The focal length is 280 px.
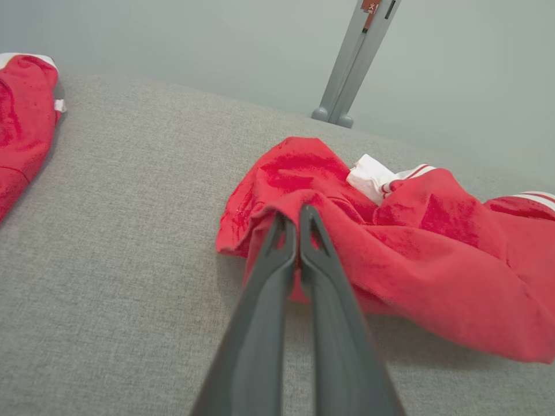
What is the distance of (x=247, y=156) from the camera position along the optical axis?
300mm

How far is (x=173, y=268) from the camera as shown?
0.671 feet

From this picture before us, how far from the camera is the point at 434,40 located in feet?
1.846

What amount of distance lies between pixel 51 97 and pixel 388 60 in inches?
24.11

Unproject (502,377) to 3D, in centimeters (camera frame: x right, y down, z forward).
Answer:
(17.3, 13.1, 20.8)

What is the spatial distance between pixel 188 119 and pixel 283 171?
13.9 centimetres

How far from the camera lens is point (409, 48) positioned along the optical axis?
57.9 cm

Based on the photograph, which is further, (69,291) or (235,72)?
(235,72)

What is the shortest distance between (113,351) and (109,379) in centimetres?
1.5

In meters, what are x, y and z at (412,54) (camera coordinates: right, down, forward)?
(0.294, -0.335, 0.587)

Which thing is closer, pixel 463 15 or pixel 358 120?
pixel 463 15

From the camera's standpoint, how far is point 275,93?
0.674 metres

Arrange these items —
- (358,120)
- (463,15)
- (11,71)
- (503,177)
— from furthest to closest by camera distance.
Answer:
(358,120) → (463,15) → (503,177) → (11,71)

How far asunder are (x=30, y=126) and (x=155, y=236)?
146 mm

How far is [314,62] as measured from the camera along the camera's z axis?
24.18 inches

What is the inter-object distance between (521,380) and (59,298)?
33.8 cm

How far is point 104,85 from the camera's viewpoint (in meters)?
0.338

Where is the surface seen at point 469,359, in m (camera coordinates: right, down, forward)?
(0.148, 0.117, 0.210)

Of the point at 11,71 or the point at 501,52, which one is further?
the point at 501,52

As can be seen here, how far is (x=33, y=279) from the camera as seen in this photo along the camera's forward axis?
0.591 feet

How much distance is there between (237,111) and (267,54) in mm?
320

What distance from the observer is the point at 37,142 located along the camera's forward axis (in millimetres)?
231

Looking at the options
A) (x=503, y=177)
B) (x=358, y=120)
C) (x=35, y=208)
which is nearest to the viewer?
(x=35, y=208)
